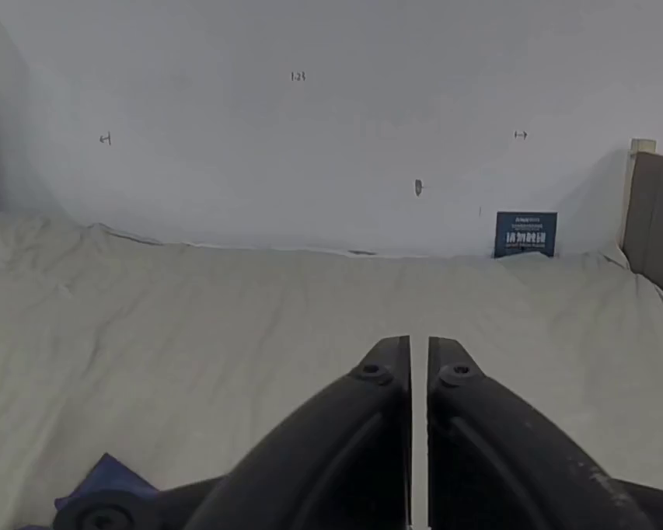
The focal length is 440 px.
[request] Which is nearer to us in this shot, the spot at (173, 481) or the spot at (598, 81)?
[reply] The spot at (173, 481)
[request] Which is nearer to us in this shot, the spot at (100, 100) or the spot at (570, 48)?
[reply] The spot at (570, 48)
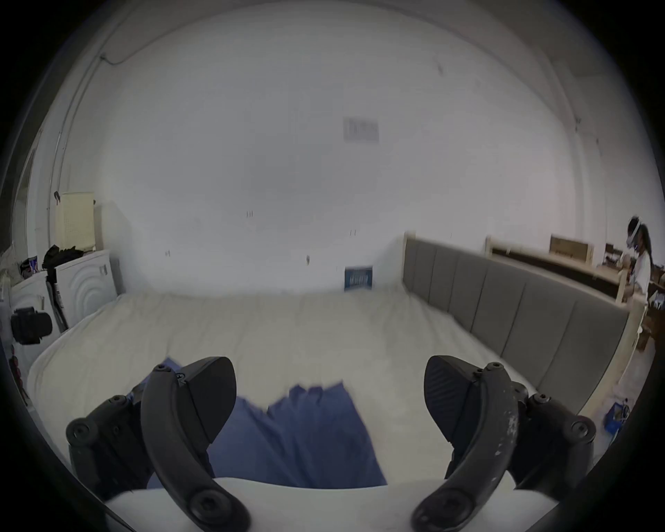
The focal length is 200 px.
[request] Which is nearer to us in this shot, the spot at (468, 353) or the spot at (299, 286)?
[reply] The spot at (468, 353)
[request] Which is nearer to us in this shot, the spot at (377, 263) or the spot at (494, 261)?
[reply] The spot at (494, 261)
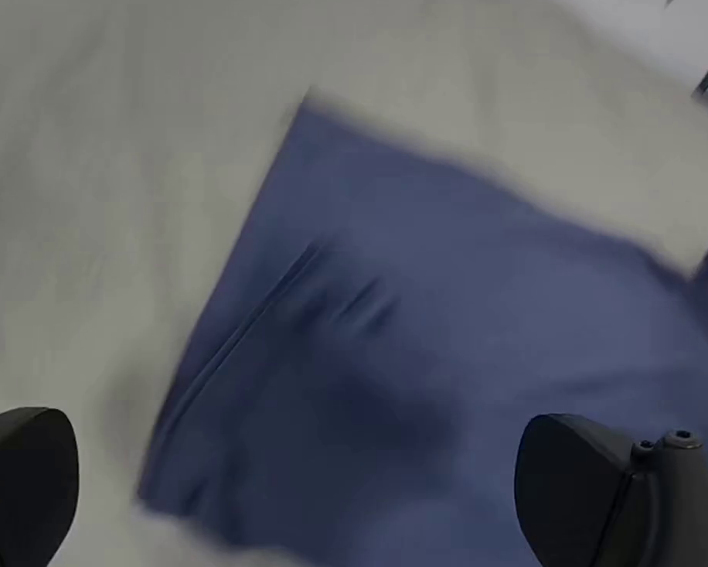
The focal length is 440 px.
[request] Which is nearer to us in this shot, the spot at (565, 282) or the spot at (685, 298)?
[reply] The spot at (565, 282)
[request] Which is nearer to us in this shot, the spot at (99, 13) or the spot at (45, 511)?
[reply] The spot at (45, 511)
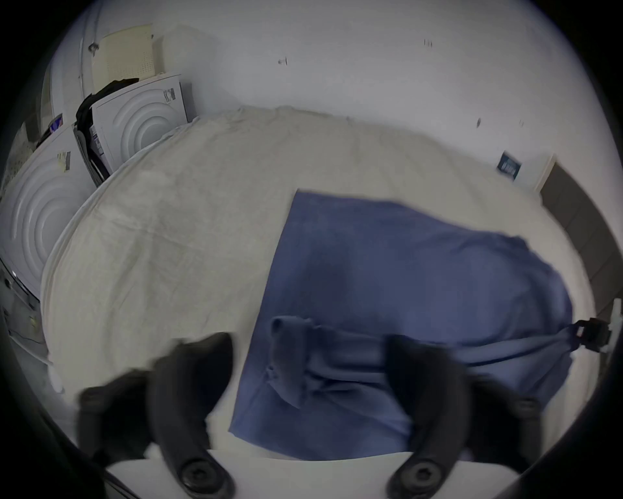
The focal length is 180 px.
[request] Which is nearer to us in this shot, the spot at (210, 290) or the spot at (213, 191)?
[reply] The spot at (210, 290)
[request] Which is nearer to us in this shot, the spot at (159, 265) or the spot at (337, 104)?
[reply] The spot at (159, 265)
